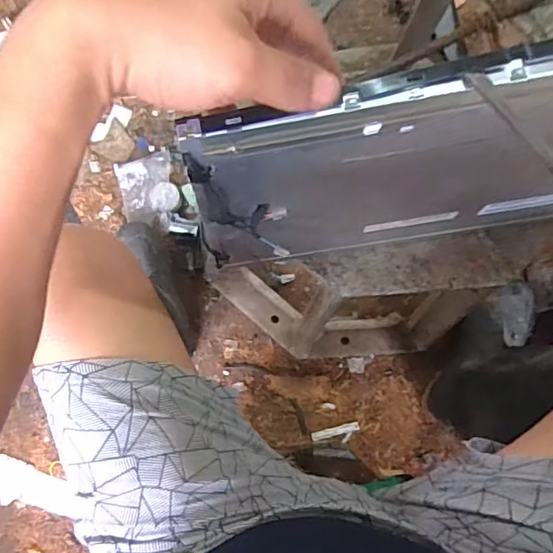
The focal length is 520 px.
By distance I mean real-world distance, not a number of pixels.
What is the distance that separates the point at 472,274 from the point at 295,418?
1.411ft

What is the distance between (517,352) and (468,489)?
0.320 m

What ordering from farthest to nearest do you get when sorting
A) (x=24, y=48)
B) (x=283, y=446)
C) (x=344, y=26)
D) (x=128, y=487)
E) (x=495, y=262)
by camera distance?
(x=344, y=26)
(x=283, y=446)
(x=495, y=262)
(x=128, y=487)
(x=24, y=48)

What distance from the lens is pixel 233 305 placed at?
0.891m

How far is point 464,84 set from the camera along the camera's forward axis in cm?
29.4

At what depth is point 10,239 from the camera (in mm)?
214

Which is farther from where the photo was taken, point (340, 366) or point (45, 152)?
point (340, 366)

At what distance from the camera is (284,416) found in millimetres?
875

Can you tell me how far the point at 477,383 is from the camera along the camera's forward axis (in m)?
0.727

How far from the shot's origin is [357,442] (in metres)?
0.873

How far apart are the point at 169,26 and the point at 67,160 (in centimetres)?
6.7

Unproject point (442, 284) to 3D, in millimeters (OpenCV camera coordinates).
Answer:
(161, 13, 554)

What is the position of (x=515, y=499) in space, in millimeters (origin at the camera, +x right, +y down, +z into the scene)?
(194, 186, 439)

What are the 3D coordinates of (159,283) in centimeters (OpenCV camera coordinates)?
(-18.5, 1.4, 81.0)

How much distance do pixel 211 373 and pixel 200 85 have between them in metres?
0.691

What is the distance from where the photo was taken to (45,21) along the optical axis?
201 millimetres

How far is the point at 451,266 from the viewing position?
56.0cm

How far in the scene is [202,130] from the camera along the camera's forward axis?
0.285 metres

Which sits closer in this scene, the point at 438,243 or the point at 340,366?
the point at 438,243

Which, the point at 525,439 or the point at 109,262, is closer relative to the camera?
the point at 109,262

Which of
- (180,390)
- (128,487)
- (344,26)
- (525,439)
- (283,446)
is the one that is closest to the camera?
(128,487)

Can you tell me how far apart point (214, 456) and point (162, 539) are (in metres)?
0.077

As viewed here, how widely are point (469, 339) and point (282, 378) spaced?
0.302 m
